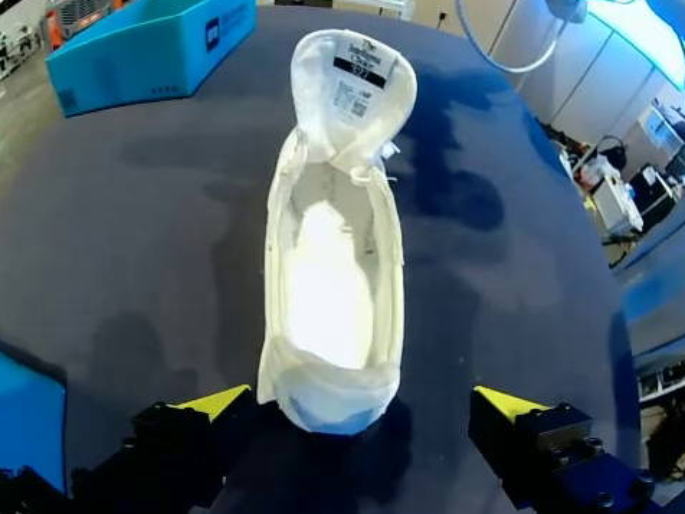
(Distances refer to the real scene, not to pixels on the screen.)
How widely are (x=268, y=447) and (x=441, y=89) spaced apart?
0.581 m

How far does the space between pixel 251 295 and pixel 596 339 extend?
38.1cm

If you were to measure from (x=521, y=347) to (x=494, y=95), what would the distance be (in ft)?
1.752

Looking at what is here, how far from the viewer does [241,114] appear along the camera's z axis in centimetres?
36.0

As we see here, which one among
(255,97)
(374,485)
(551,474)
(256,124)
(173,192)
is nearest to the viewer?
(551,474)

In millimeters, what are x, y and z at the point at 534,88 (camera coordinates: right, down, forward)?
(1454, -1353, 1757)

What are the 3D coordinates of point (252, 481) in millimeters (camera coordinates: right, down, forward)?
(-67, 155, 164)

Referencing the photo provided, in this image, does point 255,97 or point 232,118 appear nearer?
point 232,118

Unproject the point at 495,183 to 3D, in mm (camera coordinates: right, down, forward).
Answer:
(200, -100, 358)

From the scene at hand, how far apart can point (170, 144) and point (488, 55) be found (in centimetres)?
222.4

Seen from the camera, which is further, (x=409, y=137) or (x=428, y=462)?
(x=409, y=137)

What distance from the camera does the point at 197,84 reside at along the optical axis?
38.5cm

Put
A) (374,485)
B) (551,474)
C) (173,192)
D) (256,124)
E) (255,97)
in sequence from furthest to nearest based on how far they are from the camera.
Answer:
(255,97) > (256,124) > (173,192) > (374,485) > (551,474)

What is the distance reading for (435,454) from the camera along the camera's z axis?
189mm

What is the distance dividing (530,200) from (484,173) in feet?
0.250

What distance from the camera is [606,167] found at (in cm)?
163.3

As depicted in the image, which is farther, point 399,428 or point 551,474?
point 399,428

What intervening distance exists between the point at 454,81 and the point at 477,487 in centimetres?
65.5

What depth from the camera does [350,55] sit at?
0.151 m

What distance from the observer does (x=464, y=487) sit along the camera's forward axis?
17.4cm

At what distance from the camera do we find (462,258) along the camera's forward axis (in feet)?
0.938

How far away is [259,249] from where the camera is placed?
0.854ft

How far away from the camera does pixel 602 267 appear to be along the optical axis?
32.1 centimetres
